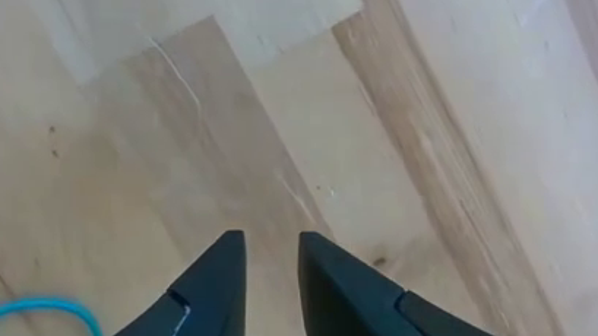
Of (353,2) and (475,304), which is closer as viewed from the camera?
(353,2)

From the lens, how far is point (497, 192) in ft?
0.57

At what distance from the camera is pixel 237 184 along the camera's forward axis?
0.14 m

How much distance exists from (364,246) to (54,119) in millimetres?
102

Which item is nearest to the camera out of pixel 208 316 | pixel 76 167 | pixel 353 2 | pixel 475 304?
pixel 208 316

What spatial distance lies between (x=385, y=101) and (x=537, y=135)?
0.197ft

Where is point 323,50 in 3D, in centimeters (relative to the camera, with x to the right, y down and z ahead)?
(0.7, -3.6, 14.9)

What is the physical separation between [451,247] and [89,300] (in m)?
0.12

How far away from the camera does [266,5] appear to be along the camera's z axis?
0.14 meters

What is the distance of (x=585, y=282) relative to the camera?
7.43 inches

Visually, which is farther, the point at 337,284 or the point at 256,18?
the point at 256,18

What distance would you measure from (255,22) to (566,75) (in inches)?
4.48

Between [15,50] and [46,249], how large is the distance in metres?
0.06

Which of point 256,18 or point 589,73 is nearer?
point 256,18

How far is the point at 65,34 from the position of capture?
0.12 meters

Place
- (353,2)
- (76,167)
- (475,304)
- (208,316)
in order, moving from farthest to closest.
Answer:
(475,304) → (353,2) → (76,167) → (208,316)

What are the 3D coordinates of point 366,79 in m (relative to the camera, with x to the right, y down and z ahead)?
(0.021, -0.028, 0.154)

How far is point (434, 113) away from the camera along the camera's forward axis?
0.536 ft

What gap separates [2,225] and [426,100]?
0.13 metres

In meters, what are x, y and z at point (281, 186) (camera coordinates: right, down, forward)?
(-0.006, 0.006, 0.147)

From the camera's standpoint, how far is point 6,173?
12.0 cm

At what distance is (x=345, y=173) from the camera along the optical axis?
6.05 inches

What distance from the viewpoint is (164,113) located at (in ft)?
0.44
